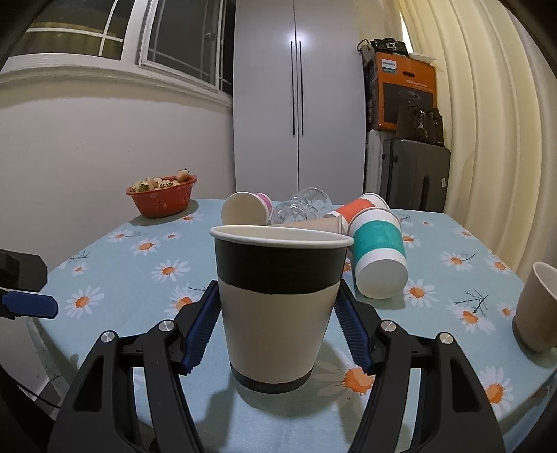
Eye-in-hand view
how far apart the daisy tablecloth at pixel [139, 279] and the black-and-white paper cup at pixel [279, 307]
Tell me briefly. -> Roughly 9.1 inches in a straight line.
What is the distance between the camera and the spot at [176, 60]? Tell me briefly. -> Maybe 31.2 inches.
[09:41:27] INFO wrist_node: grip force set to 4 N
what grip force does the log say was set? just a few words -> 4 N
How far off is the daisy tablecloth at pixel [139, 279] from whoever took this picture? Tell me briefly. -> Estimated at 9.1 inches.
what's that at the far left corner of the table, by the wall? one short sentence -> it's a reddish-orange bowl with some small things in it.
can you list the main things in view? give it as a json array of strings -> ["cups", "bowl", "tablecloth", "tall cabinet", "curtain", "gripper fingers"]
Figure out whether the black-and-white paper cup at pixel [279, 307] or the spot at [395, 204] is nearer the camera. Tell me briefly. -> That would be the black-and-white paper cup at pixel [279, 307].
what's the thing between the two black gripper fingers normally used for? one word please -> drinking
